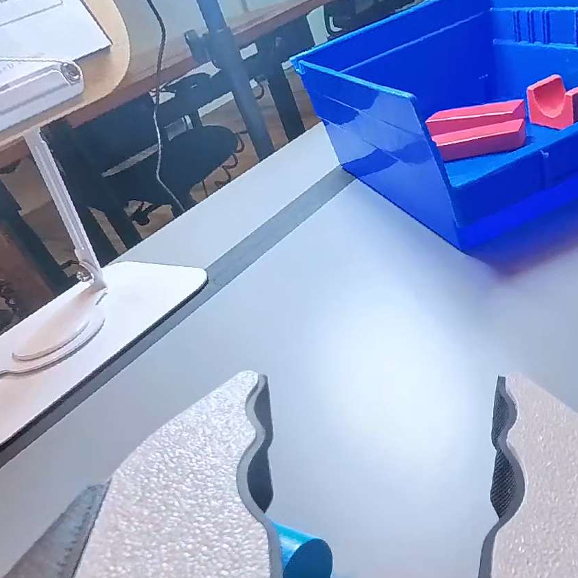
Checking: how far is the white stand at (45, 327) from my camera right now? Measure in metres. About 0.498 m.
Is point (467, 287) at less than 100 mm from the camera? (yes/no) No.
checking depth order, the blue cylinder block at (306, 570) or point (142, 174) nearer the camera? The blue cylinder block at (306, 570).
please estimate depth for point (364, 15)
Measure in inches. About 154.7 in.
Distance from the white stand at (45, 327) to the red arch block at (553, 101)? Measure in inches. About 18.4 in.
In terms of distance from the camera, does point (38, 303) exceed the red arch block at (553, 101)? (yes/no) Yes.
